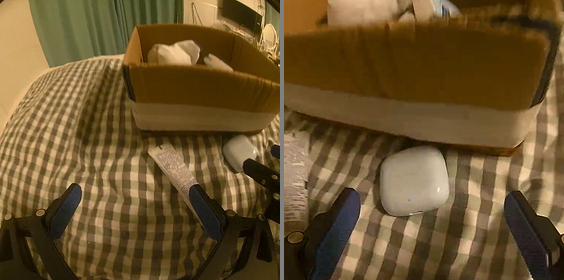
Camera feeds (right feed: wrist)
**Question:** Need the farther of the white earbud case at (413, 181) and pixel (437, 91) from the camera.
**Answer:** Farther: the white earbud case at (413, 181)

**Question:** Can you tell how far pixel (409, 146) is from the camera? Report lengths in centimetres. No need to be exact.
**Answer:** 16 centimetres.

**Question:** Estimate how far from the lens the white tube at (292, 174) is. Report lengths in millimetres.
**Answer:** 142 millimetres.

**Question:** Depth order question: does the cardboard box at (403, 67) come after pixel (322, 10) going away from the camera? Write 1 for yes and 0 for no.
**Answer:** 0

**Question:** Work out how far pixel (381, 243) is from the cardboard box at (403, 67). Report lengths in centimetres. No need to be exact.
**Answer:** 11 centimetres or so.

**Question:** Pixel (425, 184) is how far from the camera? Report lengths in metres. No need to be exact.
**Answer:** 0.13 metres.

